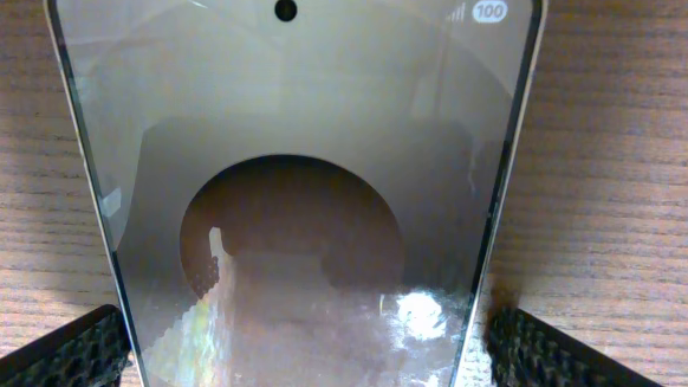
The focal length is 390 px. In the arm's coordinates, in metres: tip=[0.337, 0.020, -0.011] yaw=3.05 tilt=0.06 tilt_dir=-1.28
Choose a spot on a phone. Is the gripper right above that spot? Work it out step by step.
Phone: pixel (298, 157)
Going straight down, the gripper lands at: (309, 329)
Offset right in the image ≈ -0.002 m
Offset up in the image ≈ 0.046 m
Image right, in the arm's axes = (cos(yaw), sin(yaw)) = (cos(3.05), sin(3.05)) = (-0.996, 0.091)
Image up, in the arm's axes = (-sin(yaw), cos(yaw)) = (-0.091, -0.996)
Move = offset right · image right + offset up · image up = -0.002 · (-0.996, 0.091) + 0.046 · (-0.091, -0.996) = (-0.002, -0.046) m
Target = tip + move = (0.337, 0.020) + (-0.002, -0.046) = (0.335, -0.026) m
Distance to move = √((-0.002)² + (-0.046)²) = 0.046 m
Lined up (within 0.02 m)? 0.046 ≥ 0.02, so no
